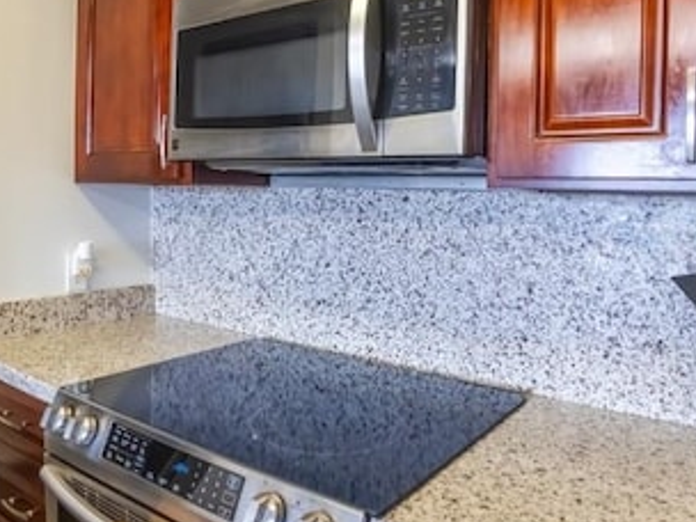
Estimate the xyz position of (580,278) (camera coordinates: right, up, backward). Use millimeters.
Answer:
(470, -33, -1330)

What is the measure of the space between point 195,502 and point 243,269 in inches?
37.0

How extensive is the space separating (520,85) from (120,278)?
58.6 inches

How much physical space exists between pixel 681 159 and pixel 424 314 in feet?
2.41

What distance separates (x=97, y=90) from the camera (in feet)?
5.93

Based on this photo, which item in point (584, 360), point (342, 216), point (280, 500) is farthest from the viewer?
point (342, 216)

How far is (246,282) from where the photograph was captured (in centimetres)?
191

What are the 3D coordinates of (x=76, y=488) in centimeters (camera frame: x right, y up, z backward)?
(-55, -46, -128)

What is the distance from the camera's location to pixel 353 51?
3.66 feet

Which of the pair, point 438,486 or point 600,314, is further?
point 600,314

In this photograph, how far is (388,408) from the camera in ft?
4.30

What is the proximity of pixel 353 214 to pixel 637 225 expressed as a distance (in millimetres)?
673

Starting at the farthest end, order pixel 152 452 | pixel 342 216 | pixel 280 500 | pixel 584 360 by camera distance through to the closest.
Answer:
pixel 342 216 → pixel 584 360 → pixel 152 452 → pixel 280 500

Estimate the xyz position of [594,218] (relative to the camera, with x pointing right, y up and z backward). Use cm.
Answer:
(49, 9, -131)

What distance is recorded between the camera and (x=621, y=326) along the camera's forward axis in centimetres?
129

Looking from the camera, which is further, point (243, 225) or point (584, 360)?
point (243, 225)

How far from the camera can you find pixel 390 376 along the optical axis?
1518 mm

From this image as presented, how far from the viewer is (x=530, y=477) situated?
1.02m

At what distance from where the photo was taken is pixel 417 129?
43.9 inches

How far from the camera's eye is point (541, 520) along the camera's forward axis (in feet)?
2.92

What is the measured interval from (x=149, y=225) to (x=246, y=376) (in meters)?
0.89

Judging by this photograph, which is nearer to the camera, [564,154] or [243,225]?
[564,154]

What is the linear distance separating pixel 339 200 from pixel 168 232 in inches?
28.5
